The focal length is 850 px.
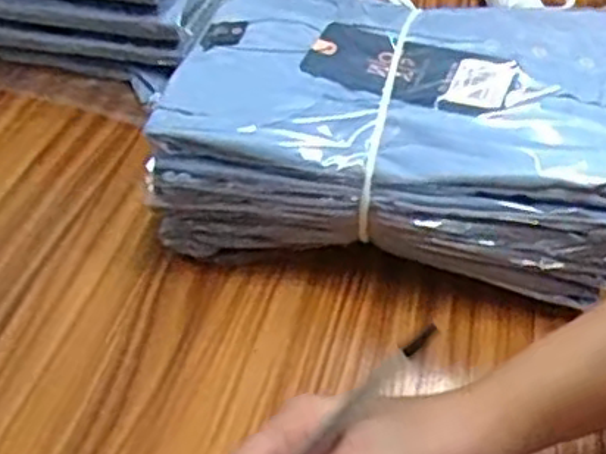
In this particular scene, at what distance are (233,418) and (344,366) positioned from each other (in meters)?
0.064

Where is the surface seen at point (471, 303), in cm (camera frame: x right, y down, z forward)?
(9.6, 4.3, 47.3)

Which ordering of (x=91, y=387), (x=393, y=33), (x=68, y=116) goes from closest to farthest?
(x=91, y=387)
(x=393, y=33)
(x=68, y=116)

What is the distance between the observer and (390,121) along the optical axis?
0.460 meters

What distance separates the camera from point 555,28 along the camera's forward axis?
0.521m

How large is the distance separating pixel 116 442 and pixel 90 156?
21.8 cm

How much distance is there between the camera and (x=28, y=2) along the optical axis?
624 millimetres

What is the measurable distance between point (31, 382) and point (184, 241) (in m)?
0.107

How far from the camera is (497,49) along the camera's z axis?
485 mm

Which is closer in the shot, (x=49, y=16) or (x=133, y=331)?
(x=133, y=331)

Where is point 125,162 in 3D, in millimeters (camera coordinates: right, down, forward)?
(-109, -42, 573)

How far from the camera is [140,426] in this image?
432 millimetres

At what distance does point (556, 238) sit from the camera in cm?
42.7

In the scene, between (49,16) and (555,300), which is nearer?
(555,300)

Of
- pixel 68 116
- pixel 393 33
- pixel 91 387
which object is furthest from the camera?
pixel 68 116

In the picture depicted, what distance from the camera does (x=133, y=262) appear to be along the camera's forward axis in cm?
51.1

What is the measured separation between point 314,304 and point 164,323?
8.0 cm

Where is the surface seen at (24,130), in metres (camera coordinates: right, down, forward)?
(-0.176, -0.064, 0.598)

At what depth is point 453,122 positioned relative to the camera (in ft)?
1.478

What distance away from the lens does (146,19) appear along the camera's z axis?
0.605 metres

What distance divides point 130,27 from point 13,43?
0.091 meters

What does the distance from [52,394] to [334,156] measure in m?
0.181
